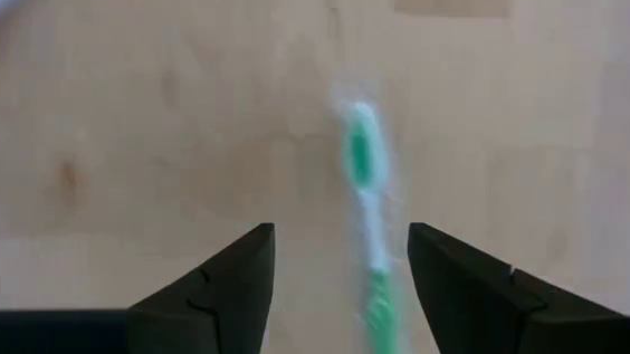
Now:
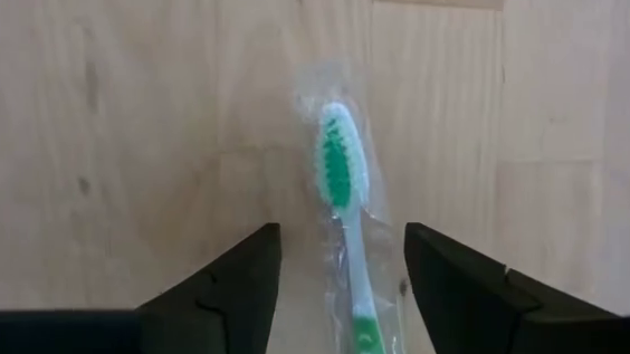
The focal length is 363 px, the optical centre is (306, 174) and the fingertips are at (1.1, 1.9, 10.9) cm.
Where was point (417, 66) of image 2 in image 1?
[428, 68]
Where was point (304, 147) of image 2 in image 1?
[336, 137]
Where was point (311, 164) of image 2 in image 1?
[341, 151]
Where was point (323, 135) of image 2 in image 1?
[351, 131]
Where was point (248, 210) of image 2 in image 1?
[292, 185]
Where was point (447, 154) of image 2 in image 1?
[449, 138]
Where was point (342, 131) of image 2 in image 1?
[366, 129]
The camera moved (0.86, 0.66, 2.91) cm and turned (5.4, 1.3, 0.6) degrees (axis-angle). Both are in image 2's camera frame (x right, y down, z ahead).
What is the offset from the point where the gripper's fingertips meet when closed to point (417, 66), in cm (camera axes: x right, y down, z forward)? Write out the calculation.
Match in image 1: (428, 68)
Lens distortion: small
Without the rotation = (428, 68) rotated by (-5.4, -1.3, -0.6) degrees = (415, 104)
Parallax in y = 104 - 66 = 38 px
Pixels from centre = 104 - 174 = -70 px
Depth = (focal length * move down - pixels from centre * move ahead) / parallax = (363 * 0.66 - (-70) * 2.91) / 38 = (239.58 - (-203.7)) / 38 = 443.28 / 38 = 11.7 cm
Right of the camera = (x - centre x) * depth / focal length = (417 - 306) * 11.7 / 363 = 3.6 cm
Down from the camera = (y - centre y) * depth / focal length = (66 - 174) * 11.7 / 363 = -3.5 cm
Offset = (right, down, depth) - fingertips = (3.6, -3.5, 11.7) - (1.1, 1.9, 10.9) = (2.5, -5.4, 0.8) cm
Between the fingers? no
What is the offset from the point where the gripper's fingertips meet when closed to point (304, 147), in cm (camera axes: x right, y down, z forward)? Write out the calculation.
Match in image 1: (336, 137)
Lens distortion: small
Without the rotation = (336, 137) rotated by (-5.4, -1.3, -0.6) degrees = (327, 171)
Parallax in y = 171 - 147 = 24 px
Pixels from centre = 171 - 174 = -3 px
Depth = (focal length * move down - pixels from centre * move ahead) / parallax = (363 * 0.66 - (-3) * 2.91) / 24 = (239.58 - (-8.73)) / 24 = 248.31 / 24 = 10.3 cm
Right of the camera = (x - centre x) * depth / focal length = (304 - 306) * 10.3 / 363 = -0.1 cm
Down from the camera = (y - centre y) * depth / focal length = (147 - 174) * 10.3 / 363 = -0.8 cm
Offset = (right, down, depth) - fingertips = (-0.1, -0.8, 10.3) - (1.1, 1.9, 10.9) = (-1.2, -2.7, -0.6) cm
Between the fingers? no
